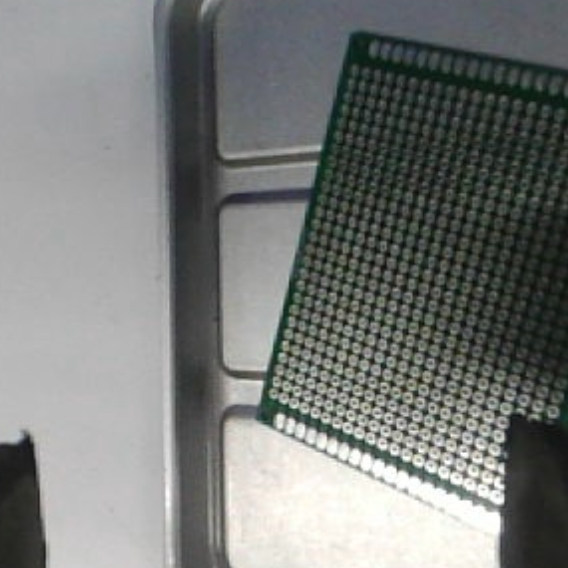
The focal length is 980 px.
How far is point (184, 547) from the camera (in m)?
0.204
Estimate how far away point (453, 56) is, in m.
0.177
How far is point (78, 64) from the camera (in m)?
0.234
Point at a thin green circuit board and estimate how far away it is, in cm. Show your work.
Position in the image: (477, 210)
Opposite edges: (409, 492), (516, 62)
Apparent size = √((516 − 409)² + (492 − 62)²) = 443 px
Actual size ≈ 7.9 cm
Distance = focal length × actual size / apparent size = 980 × 7.9 / 443 = 17.5 cm
